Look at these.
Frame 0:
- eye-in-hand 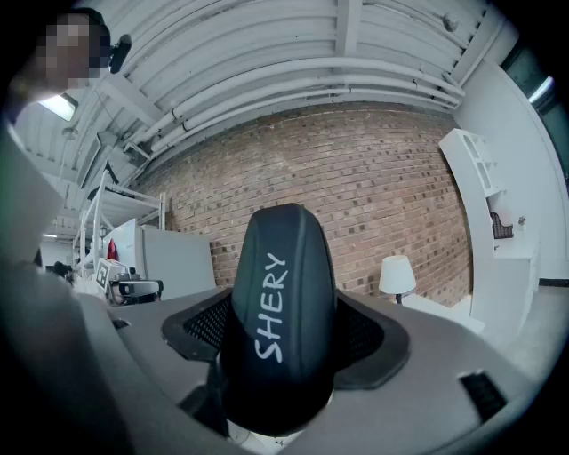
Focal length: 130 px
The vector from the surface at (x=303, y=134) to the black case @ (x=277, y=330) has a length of 1.280 m.
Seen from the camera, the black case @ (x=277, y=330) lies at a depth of 0.053 m.
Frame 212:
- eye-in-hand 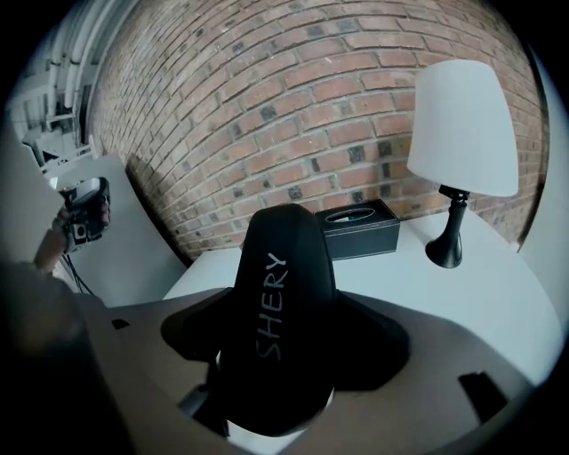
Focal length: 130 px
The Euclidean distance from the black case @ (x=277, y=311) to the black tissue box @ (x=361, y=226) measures 0.268 m.
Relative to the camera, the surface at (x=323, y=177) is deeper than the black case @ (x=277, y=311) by 0.279 m.
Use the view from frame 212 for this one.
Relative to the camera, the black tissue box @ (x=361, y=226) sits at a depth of 0.275 m.
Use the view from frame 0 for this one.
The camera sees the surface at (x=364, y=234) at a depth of 0.844 m.
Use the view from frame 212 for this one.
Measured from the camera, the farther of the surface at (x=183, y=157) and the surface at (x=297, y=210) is the surface at (x=183, y=157).
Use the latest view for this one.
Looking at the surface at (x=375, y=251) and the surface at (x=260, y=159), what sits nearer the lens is the surface at (x=375, y=251).
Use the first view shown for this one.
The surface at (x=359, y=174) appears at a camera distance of 0.905 m.
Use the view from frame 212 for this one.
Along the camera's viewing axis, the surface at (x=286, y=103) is 0.269 m out.
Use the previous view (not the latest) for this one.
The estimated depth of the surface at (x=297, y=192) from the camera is 0.947 m.
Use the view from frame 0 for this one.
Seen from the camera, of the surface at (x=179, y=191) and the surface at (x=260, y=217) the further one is the surface at (x=179, y=191).
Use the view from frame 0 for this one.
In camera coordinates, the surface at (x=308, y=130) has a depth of 1.018 m.
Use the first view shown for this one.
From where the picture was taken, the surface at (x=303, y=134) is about 1.016 m away.
